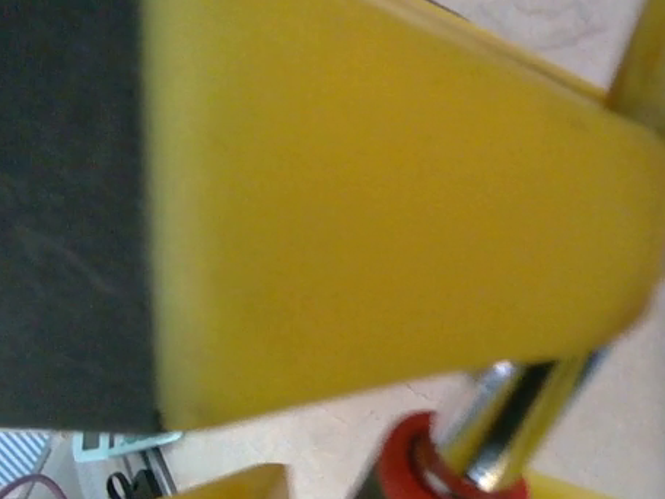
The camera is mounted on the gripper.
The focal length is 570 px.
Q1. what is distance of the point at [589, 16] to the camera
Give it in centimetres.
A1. about 32.4 centimetres

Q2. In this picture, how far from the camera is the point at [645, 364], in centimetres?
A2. about 25.1 centimetres

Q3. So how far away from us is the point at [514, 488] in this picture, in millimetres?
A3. about 65 millimetres

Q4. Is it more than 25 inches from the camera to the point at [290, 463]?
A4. no

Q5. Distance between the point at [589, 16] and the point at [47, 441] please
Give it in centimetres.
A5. about 75.4 centimetres

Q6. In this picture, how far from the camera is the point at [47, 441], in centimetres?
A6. about 73.6 centimetres

